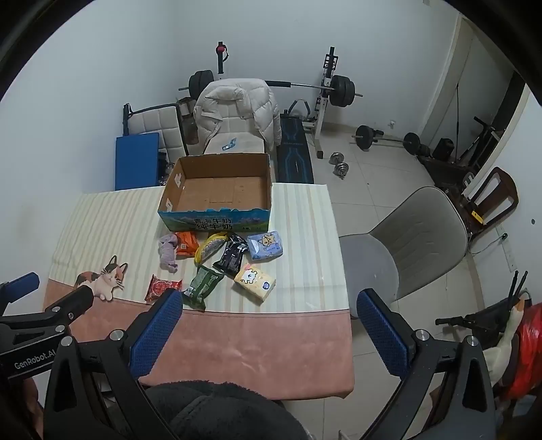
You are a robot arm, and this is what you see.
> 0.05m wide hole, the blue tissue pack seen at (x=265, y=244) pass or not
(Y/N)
N
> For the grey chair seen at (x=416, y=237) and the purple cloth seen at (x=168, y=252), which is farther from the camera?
grey chair
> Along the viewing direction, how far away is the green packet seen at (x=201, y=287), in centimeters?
48.9
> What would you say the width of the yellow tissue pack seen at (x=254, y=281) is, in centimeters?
6.3
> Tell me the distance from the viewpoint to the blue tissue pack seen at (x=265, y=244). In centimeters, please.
57.1
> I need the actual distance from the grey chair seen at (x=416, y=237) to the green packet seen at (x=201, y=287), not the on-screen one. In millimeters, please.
836
